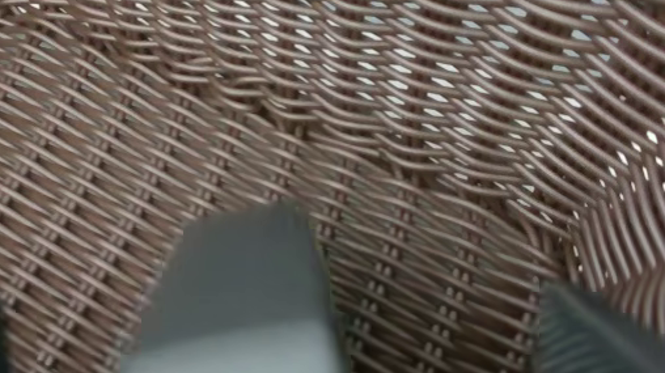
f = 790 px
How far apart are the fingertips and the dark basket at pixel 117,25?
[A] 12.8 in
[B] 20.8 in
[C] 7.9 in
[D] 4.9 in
C
